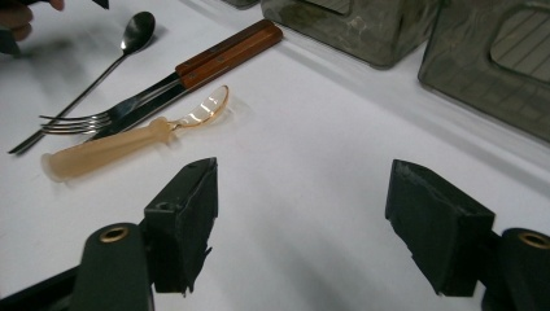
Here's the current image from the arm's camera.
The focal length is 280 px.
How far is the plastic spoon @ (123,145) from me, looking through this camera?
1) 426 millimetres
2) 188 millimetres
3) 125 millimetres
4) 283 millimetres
2
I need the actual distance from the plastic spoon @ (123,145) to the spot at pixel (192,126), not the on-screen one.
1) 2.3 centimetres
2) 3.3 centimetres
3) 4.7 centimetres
3
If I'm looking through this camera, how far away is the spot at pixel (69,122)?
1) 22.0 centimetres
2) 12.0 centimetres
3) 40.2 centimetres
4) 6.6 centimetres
1
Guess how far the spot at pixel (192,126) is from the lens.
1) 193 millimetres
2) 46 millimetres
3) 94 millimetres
1
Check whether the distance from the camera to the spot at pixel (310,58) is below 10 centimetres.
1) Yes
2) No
2
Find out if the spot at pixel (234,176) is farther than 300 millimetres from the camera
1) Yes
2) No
2
